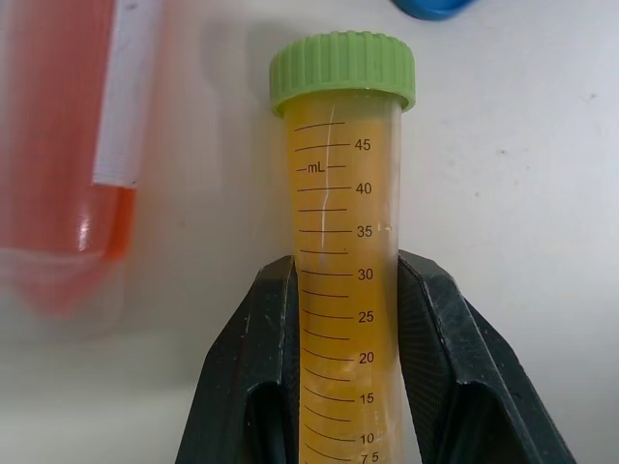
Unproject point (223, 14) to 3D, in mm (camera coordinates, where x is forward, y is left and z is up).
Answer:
(99, 23, 57)

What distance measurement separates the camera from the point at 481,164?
0.390 feet

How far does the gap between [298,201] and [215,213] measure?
2.6cm

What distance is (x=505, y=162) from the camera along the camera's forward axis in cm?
12.1

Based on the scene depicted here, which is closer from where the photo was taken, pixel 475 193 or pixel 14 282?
pixel 14 282

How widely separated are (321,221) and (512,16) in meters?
0.097

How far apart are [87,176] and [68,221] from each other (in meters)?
0.011

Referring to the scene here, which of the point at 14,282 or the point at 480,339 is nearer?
the point at 480,339

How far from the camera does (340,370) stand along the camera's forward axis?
88mm

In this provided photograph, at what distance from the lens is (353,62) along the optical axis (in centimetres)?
7.8

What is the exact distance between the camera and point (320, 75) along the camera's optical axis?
7.9 centimetres

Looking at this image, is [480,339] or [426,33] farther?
[426,33]

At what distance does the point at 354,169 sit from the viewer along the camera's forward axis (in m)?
0.083

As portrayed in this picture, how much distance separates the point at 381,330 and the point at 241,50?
8.0cm

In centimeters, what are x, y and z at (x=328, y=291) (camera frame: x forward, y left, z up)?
(8.6, -0.4, -1.3)

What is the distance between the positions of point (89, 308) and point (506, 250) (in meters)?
0.123

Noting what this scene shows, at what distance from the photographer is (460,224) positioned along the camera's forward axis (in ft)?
0.387

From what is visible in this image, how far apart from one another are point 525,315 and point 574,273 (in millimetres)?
24

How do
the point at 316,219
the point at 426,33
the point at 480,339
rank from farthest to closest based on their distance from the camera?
the point at 426,33
the point at 316,219
the point at 480,339

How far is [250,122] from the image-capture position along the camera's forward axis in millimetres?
102

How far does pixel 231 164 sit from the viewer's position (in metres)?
0.102

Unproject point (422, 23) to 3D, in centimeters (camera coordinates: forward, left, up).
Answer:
(11.1, -3.3, 6.2)

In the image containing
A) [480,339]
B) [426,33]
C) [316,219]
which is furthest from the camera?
[426,33]
